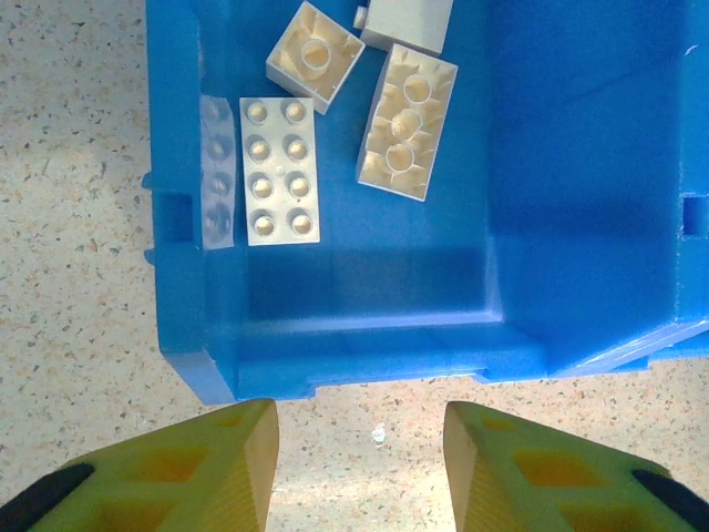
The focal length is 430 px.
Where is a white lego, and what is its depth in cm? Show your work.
Location: (311, 61)
Opposite edges: (291, 92), (336, 23)
Size in pixels = sqrt((336 - 291)^2 + (92 - 23)^2) = 82 px
Real size ≈ 3.5 cm
Distance from the camera = focal length * real size / size in pixels = 430 * 3.5 / 82 = 18.4 cm
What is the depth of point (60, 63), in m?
0.190
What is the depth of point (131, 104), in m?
0.196
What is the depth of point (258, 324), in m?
0.210
